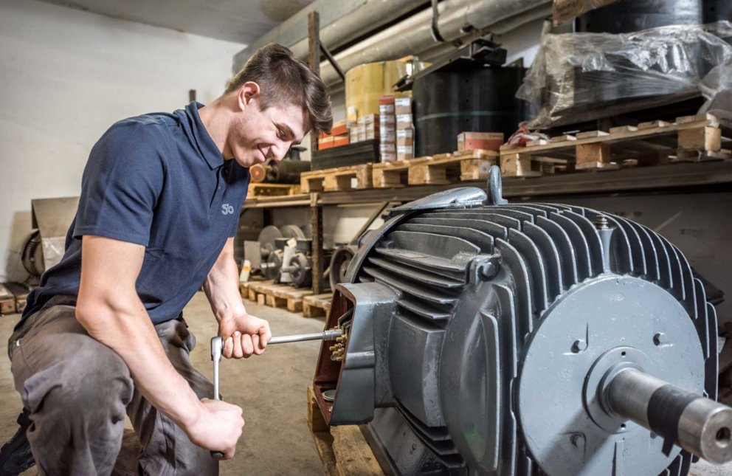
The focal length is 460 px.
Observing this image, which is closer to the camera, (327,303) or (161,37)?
(327,303)

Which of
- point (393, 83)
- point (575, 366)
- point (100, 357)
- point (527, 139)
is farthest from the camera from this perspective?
point (393, 83)

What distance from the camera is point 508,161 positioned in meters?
2.49

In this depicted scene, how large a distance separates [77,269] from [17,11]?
5999mm

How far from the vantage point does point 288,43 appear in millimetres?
5574

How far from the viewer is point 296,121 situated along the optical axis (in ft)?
4.42

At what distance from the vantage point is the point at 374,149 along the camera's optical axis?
3430mm

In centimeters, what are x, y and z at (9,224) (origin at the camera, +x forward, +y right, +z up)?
(547, -424, 16)

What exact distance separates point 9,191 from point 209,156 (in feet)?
18.3

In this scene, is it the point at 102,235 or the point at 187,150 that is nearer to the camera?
the point at 102,235

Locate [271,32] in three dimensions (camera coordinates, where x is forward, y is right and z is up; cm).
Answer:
(602, -124, 269)

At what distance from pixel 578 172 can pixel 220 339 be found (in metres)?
2.10

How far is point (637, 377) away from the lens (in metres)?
0.87

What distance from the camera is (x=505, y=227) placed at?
3.54ft

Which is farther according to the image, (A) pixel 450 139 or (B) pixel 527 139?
(A) pixel 450 139

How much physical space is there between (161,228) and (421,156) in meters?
2.14

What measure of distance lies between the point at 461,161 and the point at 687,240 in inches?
57.2

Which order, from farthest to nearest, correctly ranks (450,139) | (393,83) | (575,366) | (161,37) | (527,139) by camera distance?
(161,37)
(393,83)
(450,139)
(527,139)
(575,366)

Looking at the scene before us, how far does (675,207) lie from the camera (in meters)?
2.81

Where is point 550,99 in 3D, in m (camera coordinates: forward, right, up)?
(2.38, 0.96, 0.71)

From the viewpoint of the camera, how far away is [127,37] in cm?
609

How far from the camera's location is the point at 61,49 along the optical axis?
5.68m

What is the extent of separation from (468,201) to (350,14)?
3676 mm
